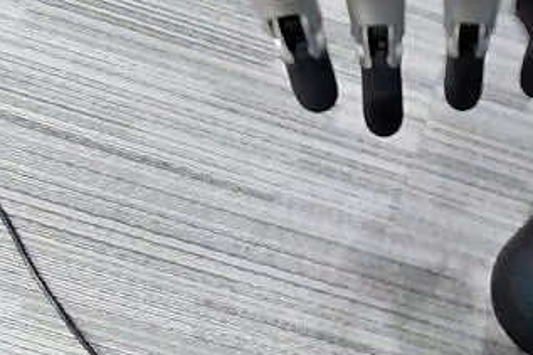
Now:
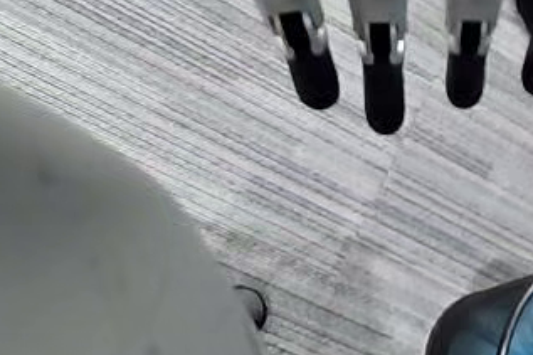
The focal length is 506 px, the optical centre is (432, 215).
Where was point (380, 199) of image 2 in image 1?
[422, 149]
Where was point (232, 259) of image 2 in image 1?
[293, 224]
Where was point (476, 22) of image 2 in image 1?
on the gripper
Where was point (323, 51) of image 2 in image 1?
on the gripper
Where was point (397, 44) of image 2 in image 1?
on the gripper
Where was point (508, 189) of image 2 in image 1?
out of view
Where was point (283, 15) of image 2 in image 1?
on the gripper
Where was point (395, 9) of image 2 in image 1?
on the gripper
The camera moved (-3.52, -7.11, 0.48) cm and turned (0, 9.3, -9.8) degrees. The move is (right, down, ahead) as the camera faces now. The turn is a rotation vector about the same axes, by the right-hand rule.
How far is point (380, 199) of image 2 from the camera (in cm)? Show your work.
Same point in image 1: (422, 149)
Lens distortion: small
Without the rotation = (422, 149) rotated by (0, -9.3, 9.8) degrees = (351, 140)
Shift in y = 140 - 199 = -59 px
Pixels from centre = 140 - 215 = -75 px
Depth = (focal length · move down - pixels from centre · move ahead) / shift = (506 · (-7.11) - (-75) · 0.48) / (-59) = (-3597.66 - (-36)) / (-59) = -3561.66 / (-59) = 60.4 cm
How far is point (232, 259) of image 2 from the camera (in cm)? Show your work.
Same point in image 1: (293, 224)
Lens distortion: small
Without the rotation = (293, 224) rotated by (0, -9.3, 9.8) degrees = (201, 192)
Shift in y = 192 - 259 = -67 px
Pixels from centre = 192 - 215 = -23 px
Depth = (focal length · move down - pixels from centre · move ahead) / shift = (506 · (-7.11) - (-23) · 0.48) / (-67) = (-3597.66 - (-11.04)) / (-67) = -3586.62 / (-67) = 53.5 cm
